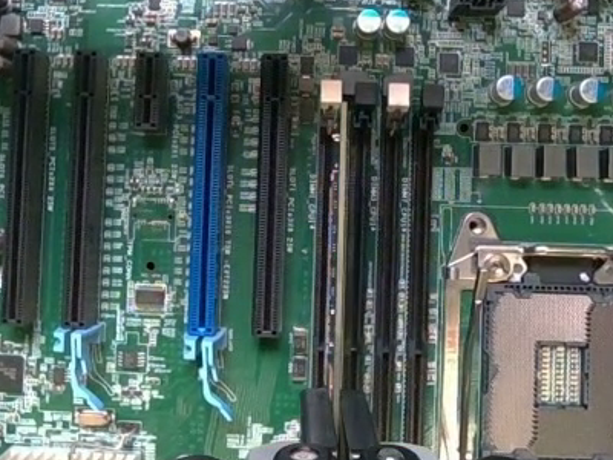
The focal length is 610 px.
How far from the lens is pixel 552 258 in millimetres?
201

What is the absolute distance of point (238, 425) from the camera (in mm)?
203

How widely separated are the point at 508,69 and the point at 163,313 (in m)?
0.141

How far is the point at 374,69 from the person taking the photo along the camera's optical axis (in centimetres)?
19.9

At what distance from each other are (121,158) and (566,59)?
0.152 m

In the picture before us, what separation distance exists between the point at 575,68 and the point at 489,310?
0.085m

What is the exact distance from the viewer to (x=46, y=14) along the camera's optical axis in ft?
0.649

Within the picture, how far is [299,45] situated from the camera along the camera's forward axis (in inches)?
7.84

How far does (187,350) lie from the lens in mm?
194

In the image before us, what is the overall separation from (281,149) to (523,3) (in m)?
0.095

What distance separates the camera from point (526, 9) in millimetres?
199

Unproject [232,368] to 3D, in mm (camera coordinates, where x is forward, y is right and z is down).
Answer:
(202, -25, 45)

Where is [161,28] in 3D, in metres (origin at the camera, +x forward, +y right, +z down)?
(0.199, -0.049, -0.068)

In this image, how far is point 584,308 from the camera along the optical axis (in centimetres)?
20.1

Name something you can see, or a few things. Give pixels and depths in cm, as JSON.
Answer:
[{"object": "ram", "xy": [339, 253], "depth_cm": 19.7}, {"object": "bare CPU socket", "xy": [561, 361], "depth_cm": 20.1}]
